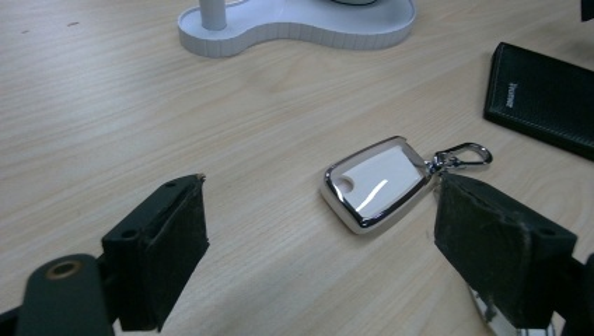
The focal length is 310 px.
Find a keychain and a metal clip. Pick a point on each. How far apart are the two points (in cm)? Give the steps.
Keychain: pixel (378, 181), depth ≈ 17.5 cm
Metal clip: pixel (444, 161), depth ≈ 19.7 cm
Gap across the image ≈ 5.1 cm
Depth gap = 19.7 − 17.5 = 2.2 cm
Total distance = √(gap across the image² + depth gap²) = √(5.1² + 2.2²) = 5.6 cm
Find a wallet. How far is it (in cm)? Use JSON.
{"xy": [538, 102], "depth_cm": 24.4}
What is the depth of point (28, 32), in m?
0.228
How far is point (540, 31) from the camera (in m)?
0.373
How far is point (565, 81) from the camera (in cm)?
26.9
